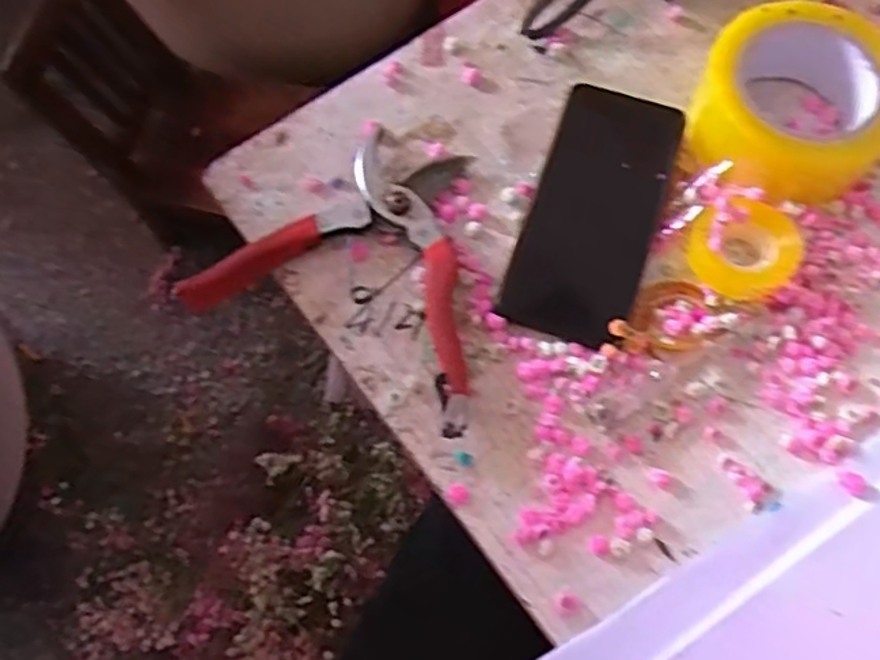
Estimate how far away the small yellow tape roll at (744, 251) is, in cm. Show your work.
Edges: (685, 249), (805, 249)
Real size across the line of sight ≈ 6.8 cm
Apparent size = 805 - 685 = 120 px
Focal length ≈ 780 px
Distance from the camera = focal length × real size / apparent size = 780 × 6.8 / 120 = 44.2 cm
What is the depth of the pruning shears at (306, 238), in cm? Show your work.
Edges: (288, 223), (459, 437)
Real size across the line of sight ≈ 15.7 cm
Apparent size = √((459 - 288)² + (437 - 223)²) = 274 px
Distance from the camera = focal length × real size / apparent size = 780 × 15.7 / 274 = 44.7 cm
